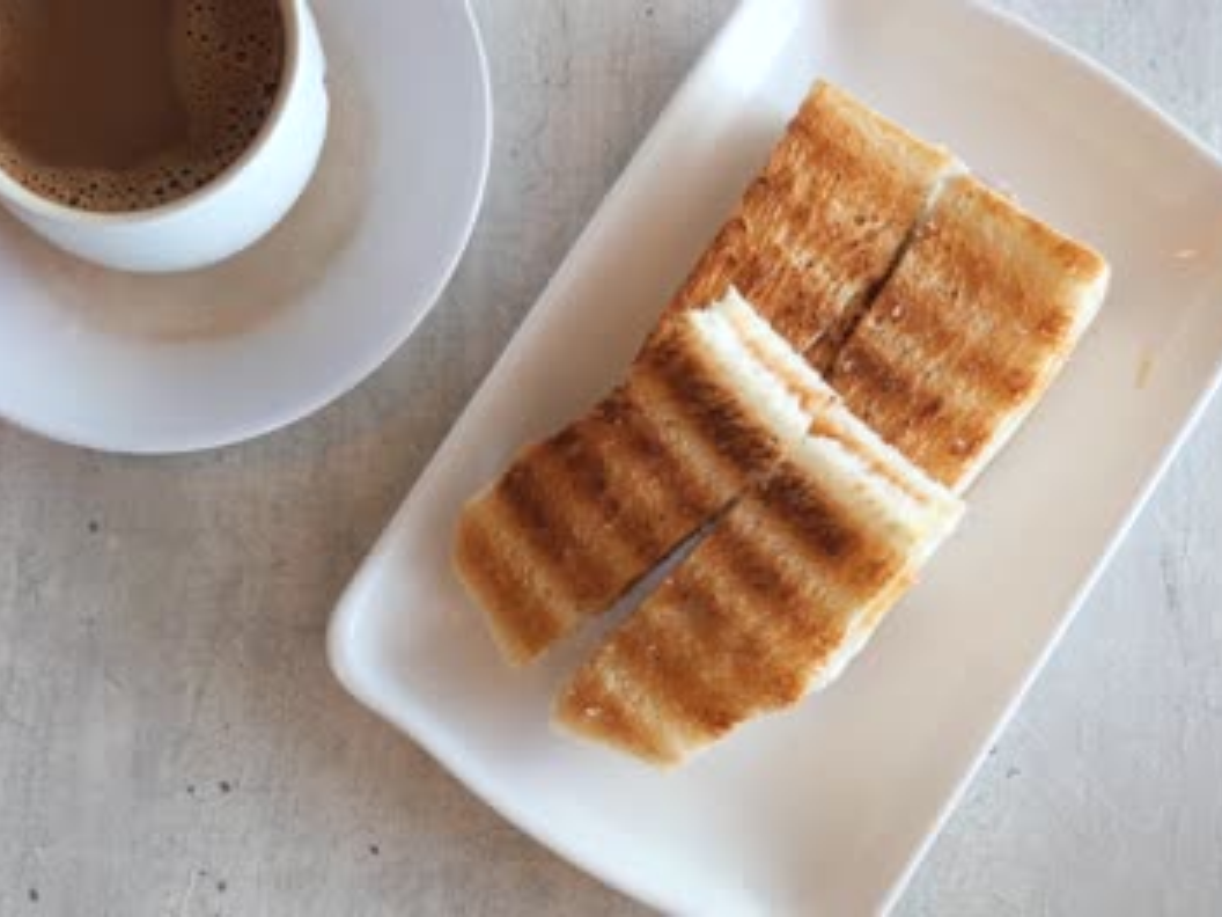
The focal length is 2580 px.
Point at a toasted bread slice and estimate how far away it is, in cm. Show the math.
Location: (765, 599)
Opposite edges: (598, 741), (914, 470)
Apparent size = √((914 - 598)² + (741 - 470)²) = 416 px
Physical size ≈ 9.0 cm
Distance = focal length × physical size / apparent size = 2580 × 9.0 / 416 = 55.8 cm
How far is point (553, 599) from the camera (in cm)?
56.6
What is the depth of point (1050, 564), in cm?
57.8
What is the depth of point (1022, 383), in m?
0.566
